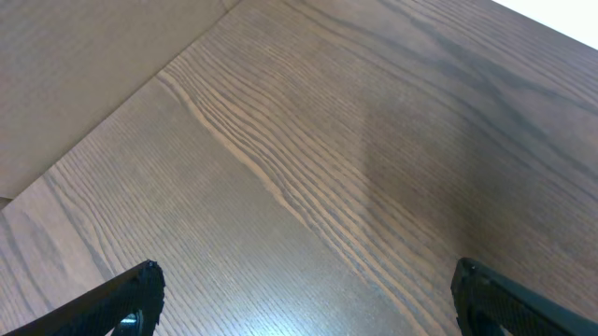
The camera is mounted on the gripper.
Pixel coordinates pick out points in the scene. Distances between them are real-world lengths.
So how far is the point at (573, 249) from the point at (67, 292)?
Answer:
About 500 millimetres
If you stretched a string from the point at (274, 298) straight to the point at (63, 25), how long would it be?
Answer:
About 350 millimetres
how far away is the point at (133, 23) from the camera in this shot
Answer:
About 355 millimetres
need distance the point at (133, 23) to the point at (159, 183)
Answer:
About 192 millimetres
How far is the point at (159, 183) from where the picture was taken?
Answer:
About 352 millimetres
